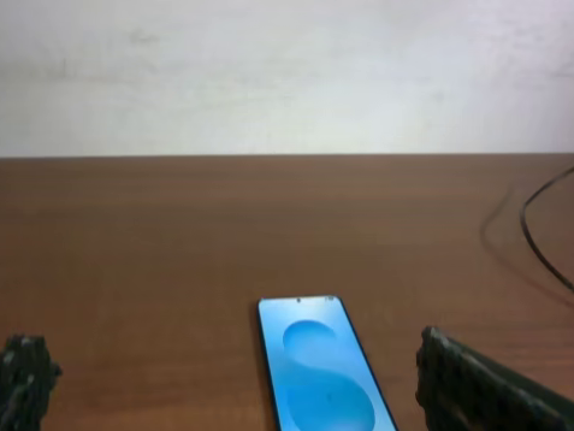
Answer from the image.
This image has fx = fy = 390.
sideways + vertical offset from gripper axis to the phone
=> You'd go 6.2 centimetres right and 15.6 centimetres down.
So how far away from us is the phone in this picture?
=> It's about 27.0 centimetres away.
